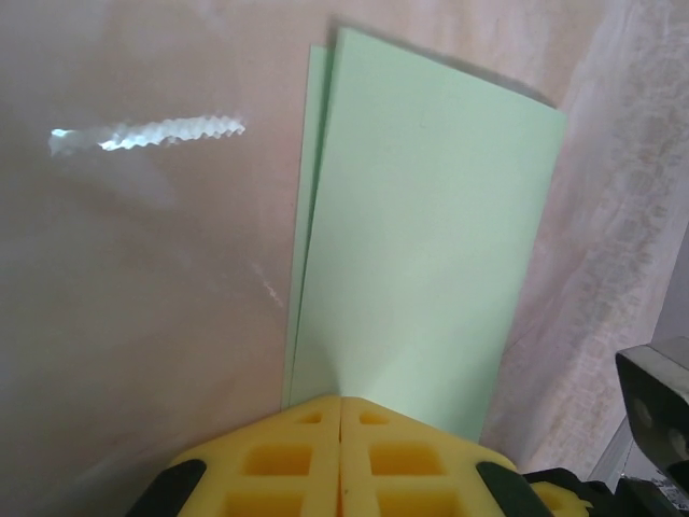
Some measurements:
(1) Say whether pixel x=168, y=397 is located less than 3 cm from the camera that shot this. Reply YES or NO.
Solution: NO.
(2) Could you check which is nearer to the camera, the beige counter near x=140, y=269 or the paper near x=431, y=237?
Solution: The beige counter is nearer.
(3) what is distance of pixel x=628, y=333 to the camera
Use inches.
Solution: 13.1 in, roughly.
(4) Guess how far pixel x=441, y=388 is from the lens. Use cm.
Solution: About 12.7 cm from the camera.
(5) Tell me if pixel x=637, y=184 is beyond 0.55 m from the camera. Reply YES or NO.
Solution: NO.
